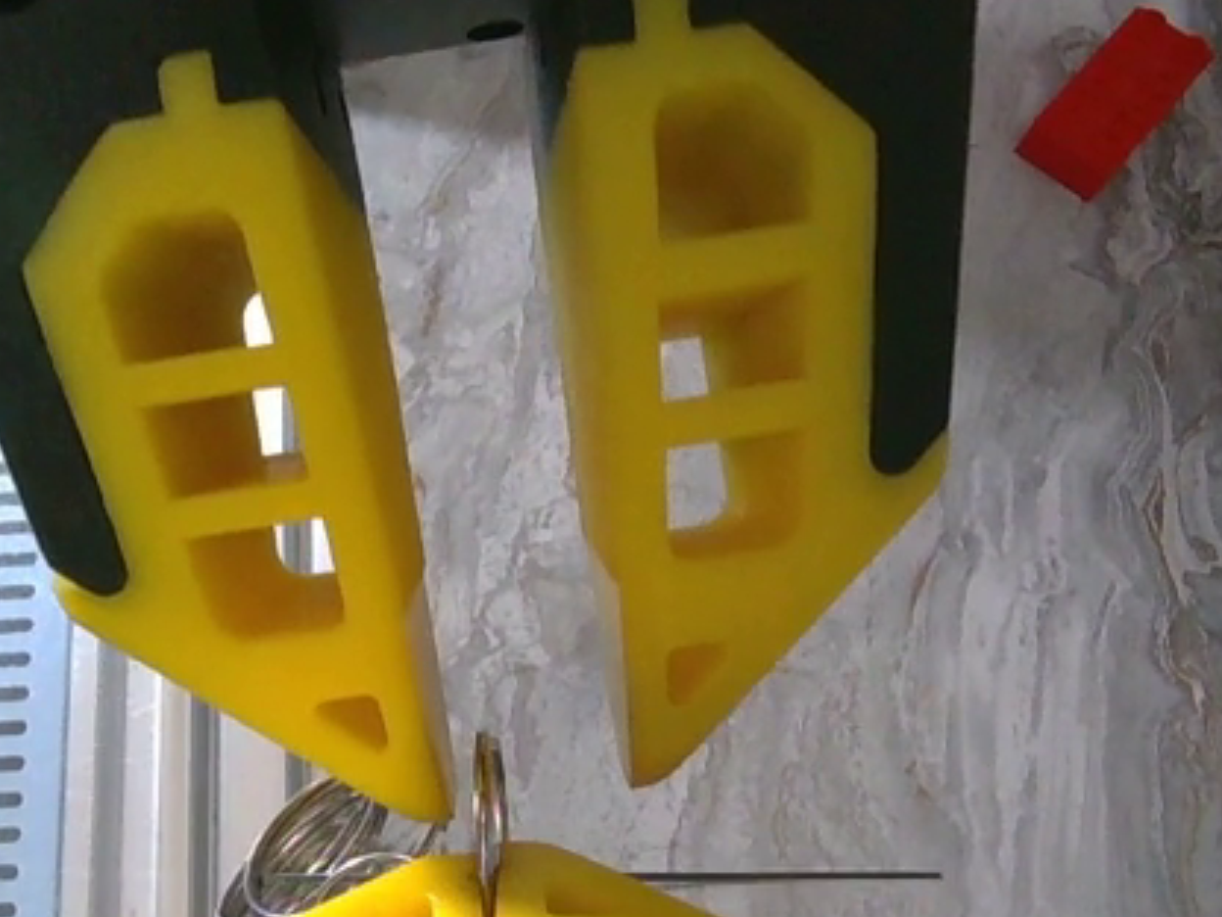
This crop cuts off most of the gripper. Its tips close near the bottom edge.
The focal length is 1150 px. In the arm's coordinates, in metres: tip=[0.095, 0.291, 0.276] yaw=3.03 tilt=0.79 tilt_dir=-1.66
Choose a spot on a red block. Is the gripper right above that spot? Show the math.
Red block: pixel (1147, 69)
Going straight down, the gripper lands at: (505, 899)
Offset right in the image ~ 0.227 m
Offset up in the image ~ 0.263 m
Image right, in the arm's axes = (cos(yaw), sin(yaw)) = (cos(3.03), sin(3.03)) = (-0.994, 0.111)
Image up, in the arm's axes = (-sin(yaw), cos(yaw)) = (-0.111, -0.994)
Move = offset right * image right + offset up * image up = 0.227 * (-0.994, 0.111) + 0.263 * (-0.111, -0.994) = (-0.255, -0.236) m
Goal = tip + move = (0.095, 0.291) + (-0.255, -0.236) = (-0.160, 0.055) m
Length of the move = sqrt((-0.255)**2 + (-0.236)**2) = 0.347 m
Lined up (within 0.02 m)? 0.347 >= 0.02, so no
